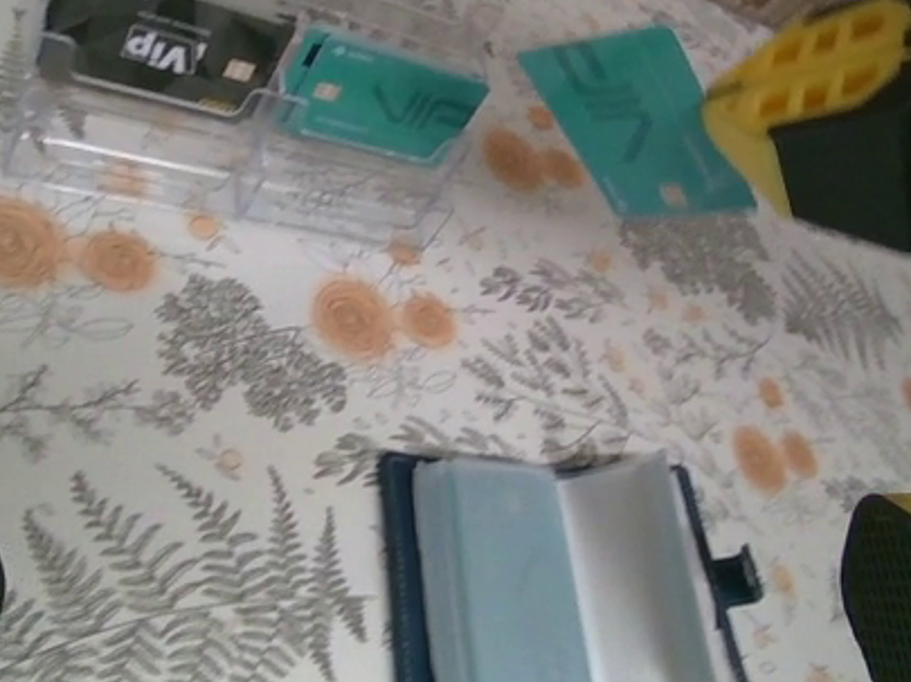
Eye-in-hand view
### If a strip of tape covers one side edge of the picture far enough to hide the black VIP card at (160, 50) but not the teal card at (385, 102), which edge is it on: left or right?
Left

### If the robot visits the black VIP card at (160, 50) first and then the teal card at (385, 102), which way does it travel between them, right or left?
Right

